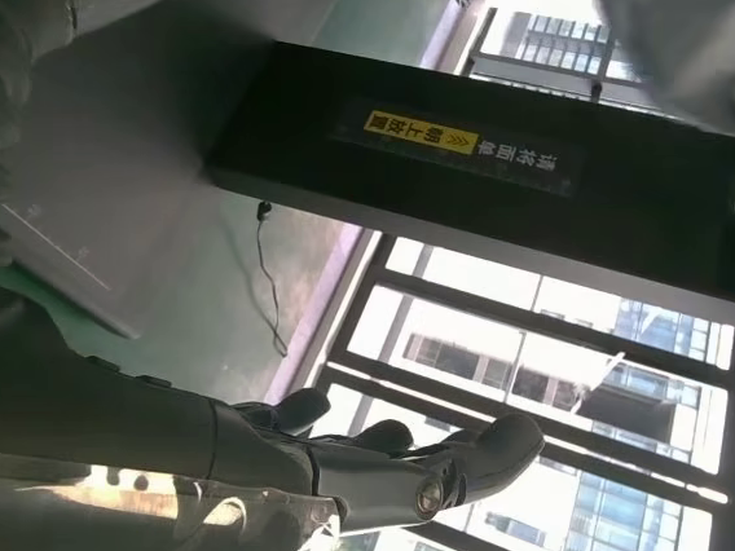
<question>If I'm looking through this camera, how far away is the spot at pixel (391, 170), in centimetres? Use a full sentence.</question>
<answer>The spot at pixel (391, 170) is at a depth of 46.3 cm.</answer>
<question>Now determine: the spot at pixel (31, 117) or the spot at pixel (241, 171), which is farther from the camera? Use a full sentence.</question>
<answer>Comparing the spot at pixel (31, 117) with the spot at pixel (241, 171), the object at greater depth is the spot at pixel (241, 171).</answer>
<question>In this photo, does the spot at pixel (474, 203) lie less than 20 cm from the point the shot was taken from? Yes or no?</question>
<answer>no</answer>
